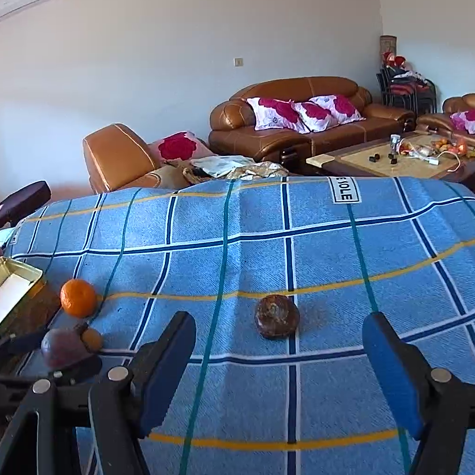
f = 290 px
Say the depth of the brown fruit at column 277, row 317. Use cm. 24 centimeters
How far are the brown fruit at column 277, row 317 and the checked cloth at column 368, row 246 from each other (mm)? 138 millimeters
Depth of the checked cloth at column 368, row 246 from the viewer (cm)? 31 centimeters
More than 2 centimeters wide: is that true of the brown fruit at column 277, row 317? yes
